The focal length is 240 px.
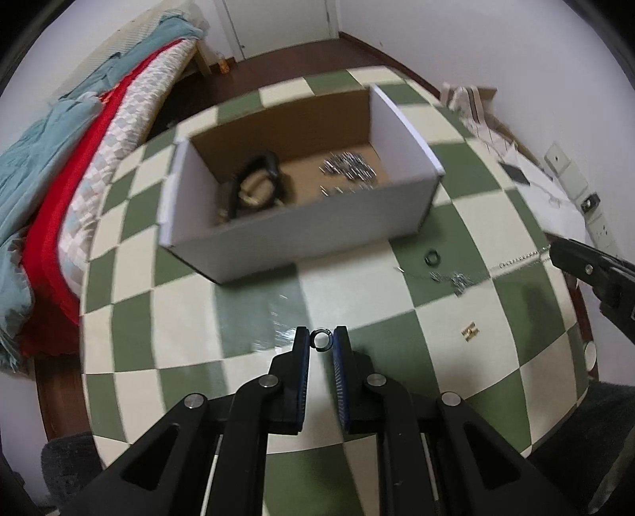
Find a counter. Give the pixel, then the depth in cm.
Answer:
[190, 317], 18.6 cm

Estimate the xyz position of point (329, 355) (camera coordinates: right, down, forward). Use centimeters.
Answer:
(0.7, 6.0, 16.3)

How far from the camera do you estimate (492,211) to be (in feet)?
0.612

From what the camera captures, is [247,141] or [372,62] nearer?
[247,141]

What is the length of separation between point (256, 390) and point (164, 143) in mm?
409

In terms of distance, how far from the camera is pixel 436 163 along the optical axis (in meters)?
0.125

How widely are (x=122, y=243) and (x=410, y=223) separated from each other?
1.063ft

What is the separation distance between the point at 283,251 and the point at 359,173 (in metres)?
0.107

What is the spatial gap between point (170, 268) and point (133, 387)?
129 mm

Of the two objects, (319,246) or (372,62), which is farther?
(372,62)

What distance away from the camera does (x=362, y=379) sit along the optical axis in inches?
3.00

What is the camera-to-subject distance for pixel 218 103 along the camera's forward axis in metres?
1.134

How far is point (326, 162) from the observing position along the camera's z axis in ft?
0.719

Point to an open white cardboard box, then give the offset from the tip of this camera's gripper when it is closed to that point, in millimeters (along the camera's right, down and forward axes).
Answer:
[301, 238], offset (-11, -55, 28)

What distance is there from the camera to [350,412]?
2.46 inches

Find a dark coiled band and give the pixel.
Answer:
(258, 182)

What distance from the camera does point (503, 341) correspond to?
0.146 metres

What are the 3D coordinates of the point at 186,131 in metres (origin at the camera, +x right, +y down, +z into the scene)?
(-0.210, -0.218, 0.298)

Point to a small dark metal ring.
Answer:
(320, 341)

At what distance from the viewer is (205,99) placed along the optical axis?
1196 millimetres

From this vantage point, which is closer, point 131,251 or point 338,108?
point 338,108
